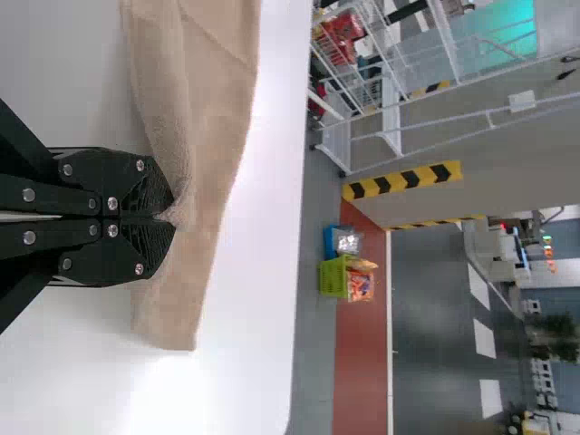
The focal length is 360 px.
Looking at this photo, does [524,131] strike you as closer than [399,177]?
Yes

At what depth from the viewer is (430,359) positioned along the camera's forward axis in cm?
365.2

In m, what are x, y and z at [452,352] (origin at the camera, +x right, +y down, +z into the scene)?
(1.962, 1.709, 4.388)

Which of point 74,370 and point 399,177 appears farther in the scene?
point 399,177

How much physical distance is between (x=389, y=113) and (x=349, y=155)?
0.474m

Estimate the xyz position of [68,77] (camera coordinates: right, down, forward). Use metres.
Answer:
(-0.214, -0.131, 0.335)

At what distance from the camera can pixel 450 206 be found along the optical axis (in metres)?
2.540

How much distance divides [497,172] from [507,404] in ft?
23.566

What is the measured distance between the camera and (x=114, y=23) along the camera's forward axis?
0.383m

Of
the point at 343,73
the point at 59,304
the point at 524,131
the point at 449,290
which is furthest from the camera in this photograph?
the point at 449,290

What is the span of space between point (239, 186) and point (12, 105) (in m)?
0.267

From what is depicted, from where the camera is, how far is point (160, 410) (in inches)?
14.01

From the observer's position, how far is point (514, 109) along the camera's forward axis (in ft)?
6.612

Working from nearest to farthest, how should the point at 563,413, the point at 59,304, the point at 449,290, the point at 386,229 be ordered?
the point at 59,304 < the point at 386,229 < the point at 449,290 < the point at 563,413

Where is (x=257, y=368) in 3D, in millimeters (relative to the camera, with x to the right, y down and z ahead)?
(-48, 205, 475)

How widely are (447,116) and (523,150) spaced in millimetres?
534

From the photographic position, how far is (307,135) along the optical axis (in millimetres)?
2288

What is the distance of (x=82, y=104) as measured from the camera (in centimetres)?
34.1

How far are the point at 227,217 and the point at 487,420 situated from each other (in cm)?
659.7

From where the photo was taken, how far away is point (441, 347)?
405.6 cm

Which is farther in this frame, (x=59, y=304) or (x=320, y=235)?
(x=320, y=235)

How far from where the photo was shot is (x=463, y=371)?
4712 millimetres

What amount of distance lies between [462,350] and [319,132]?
404.4 centimetres
